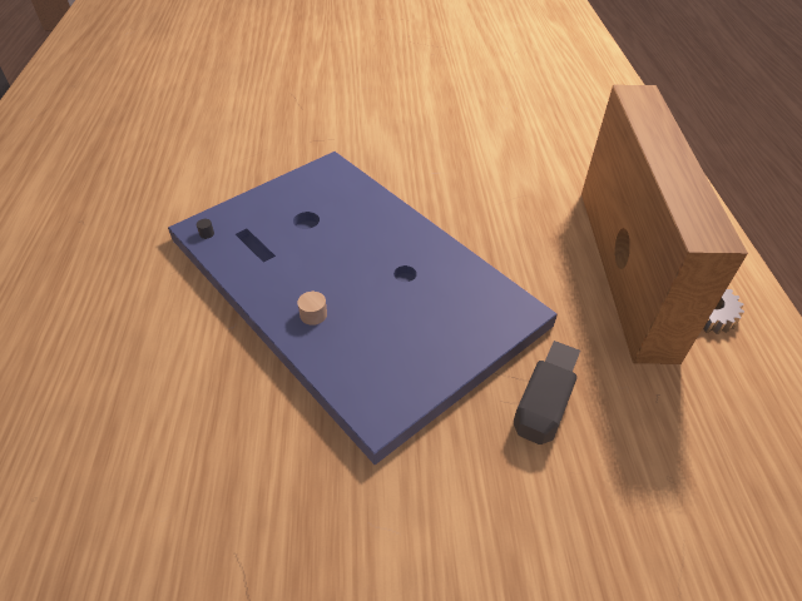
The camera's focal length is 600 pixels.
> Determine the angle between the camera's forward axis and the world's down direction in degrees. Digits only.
42
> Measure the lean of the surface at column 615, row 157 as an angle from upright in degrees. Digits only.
0
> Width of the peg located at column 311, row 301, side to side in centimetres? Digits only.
1.5
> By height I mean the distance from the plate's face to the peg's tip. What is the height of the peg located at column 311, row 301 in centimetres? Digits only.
1.1
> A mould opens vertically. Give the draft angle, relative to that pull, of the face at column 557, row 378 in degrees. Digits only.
90
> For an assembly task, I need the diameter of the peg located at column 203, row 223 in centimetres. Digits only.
0.9
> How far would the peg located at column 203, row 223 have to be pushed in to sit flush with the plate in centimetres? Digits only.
0.8
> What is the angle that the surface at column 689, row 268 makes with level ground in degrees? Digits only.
90
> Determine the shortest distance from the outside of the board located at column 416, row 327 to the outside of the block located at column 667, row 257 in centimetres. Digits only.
3.8
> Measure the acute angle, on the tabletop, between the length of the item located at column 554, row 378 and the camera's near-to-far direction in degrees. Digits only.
27
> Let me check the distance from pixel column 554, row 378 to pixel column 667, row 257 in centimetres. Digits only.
7.7
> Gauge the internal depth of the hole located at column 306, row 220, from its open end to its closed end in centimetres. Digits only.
0.7
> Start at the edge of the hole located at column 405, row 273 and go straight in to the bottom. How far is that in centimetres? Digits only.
0.6
